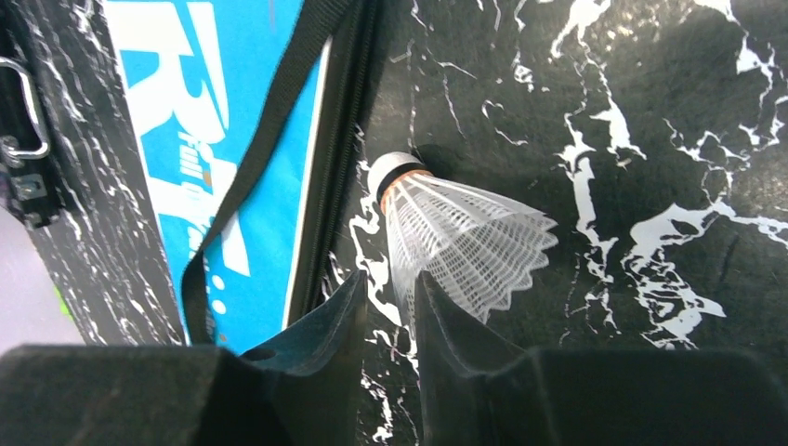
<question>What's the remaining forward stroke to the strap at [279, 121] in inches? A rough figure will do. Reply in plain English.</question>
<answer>Moving straight along its axis, the tool tip reaches the level of the strap at [279, 121] after 4 in.</answer>
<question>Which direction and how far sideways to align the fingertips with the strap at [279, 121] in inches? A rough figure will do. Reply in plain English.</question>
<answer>The lateral offset of the strap at [279, 121] from the gripper fingertips is 2 in left.</answer>
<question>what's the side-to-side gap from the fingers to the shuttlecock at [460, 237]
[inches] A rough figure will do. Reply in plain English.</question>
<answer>The lateral offset of the shuttlecock at [460, 237] from the gripper fingertips is 1 in right.</answer>
